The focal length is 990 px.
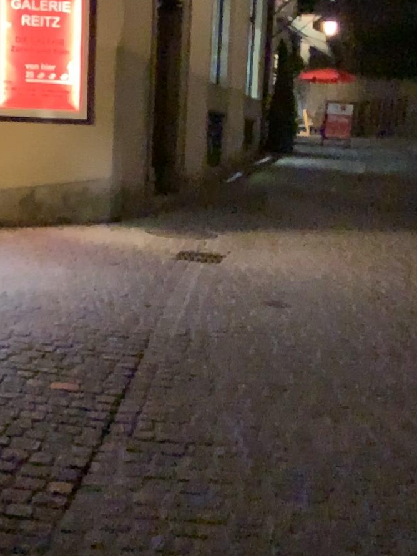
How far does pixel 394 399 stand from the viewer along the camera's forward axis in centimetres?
431

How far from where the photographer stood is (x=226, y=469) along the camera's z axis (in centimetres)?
345

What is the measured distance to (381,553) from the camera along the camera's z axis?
285cm

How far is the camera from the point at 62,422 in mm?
3778

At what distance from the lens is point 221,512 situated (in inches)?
122
